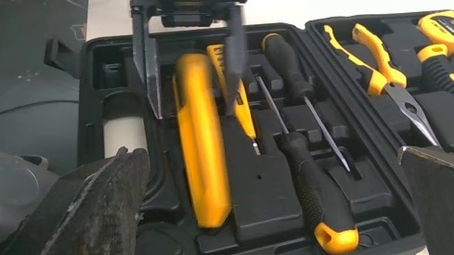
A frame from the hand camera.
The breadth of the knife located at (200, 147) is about 2.6 centimeters.
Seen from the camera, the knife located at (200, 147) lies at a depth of 21.1 centimeters.
